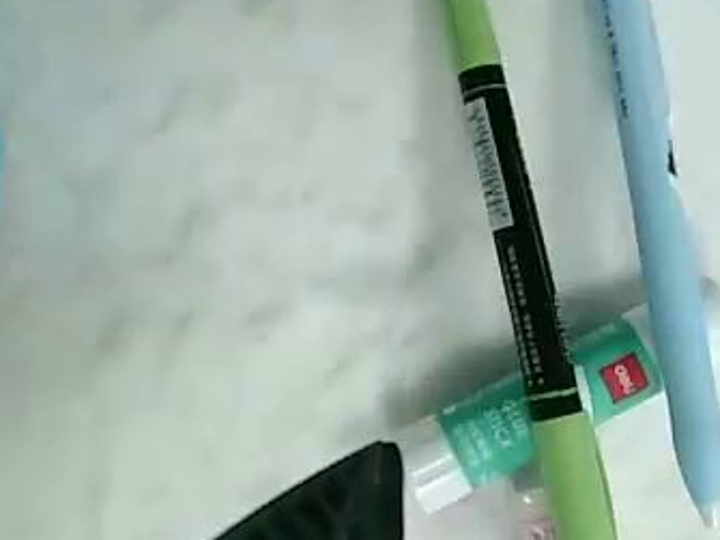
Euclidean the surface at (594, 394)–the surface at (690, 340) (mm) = 25
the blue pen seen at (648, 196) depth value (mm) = 217
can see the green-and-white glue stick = Yes
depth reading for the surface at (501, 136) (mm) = 218
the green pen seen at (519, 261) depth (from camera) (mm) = 215
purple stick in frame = No
